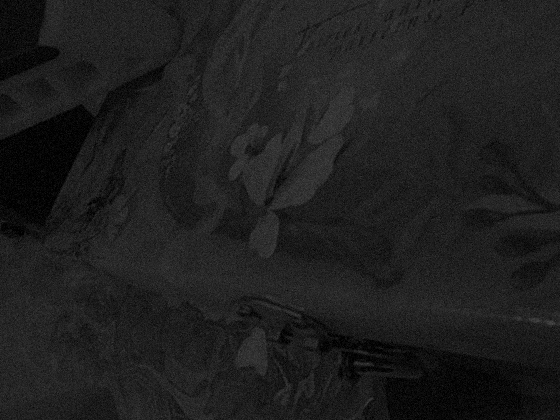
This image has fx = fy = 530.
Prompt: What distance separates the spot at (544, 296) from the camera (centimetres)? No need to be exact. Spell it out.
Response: five centimetres

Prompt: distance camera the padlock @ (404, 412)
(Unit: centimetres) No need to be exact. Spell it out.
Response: twelve centimetres

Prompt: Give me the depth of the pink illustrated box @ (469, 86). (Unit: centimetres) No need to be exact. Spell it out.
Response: seven centimetres

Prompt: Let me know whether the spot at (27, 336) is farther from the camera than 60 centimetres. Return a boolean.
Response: false

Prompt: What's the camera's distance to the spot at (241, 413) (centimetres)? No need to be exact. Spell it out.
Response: twenty-one centimetres

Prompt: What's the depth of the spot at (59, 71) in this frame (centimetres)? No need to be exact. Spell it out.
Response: sixteen centimetres

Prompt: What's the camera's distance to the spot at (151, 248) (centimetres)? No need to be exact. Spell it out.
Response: twelve centimetres

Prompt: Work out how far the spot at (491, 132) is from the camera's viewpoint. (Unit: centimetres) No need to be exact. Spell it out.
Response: six centimetres

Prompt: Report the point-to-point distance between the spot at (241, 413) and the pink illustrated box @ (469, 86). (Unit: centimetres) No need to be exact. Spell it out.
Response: seventeen centimetres

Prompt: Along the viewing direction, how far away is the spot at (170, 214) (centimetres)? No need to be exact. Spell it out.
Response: twelve centimetres

